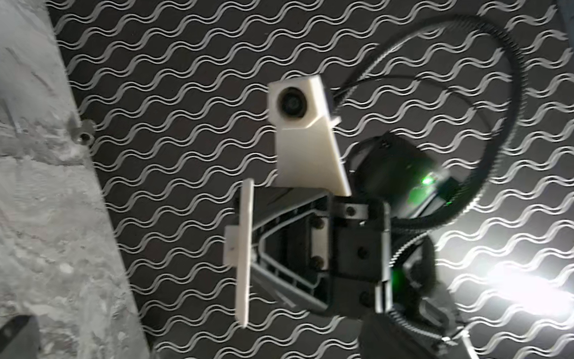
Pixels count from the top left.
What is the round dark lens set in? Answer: The round dark lens is set in a white bracket on the robot arm.
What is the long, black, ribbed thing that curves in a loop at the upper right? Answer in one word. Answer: Cable
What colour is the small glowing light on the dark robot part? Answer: Bright green
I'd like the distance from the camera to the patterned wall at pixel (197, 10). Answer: Looking through the camera, the patterned wall at pixel (197, 10) is about 646 mm away.
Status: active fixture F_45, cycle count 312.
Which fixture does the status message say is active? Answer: Fixture F_45
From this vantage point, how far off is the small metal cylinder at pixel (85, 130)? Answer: The camera sees the small metal cylinder at pixel (85, 130) at a depth of 512 mm.
